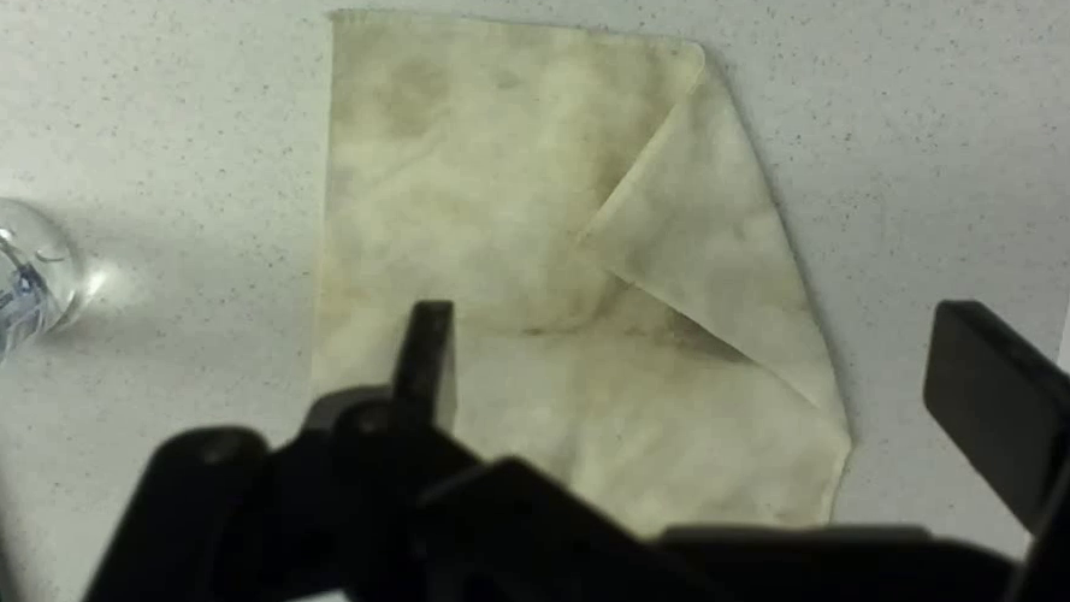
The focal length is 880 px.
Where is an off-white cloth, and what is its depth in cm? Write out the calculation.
Pixel: (547, 195)
Endpoints: (321, 261), (804, 289)
Apparent size = sqrt((804 - 321)^2 + (289 - 261)^2) = 484 px
True size: about 24.0 cm
Depth = focal length * true size / apparent size = 880 * 24.0 / 484 = 43.6 cm
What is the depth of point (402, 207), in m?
0.426
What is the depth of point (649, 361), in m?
0.450
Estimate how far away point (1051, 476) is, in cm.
12.5
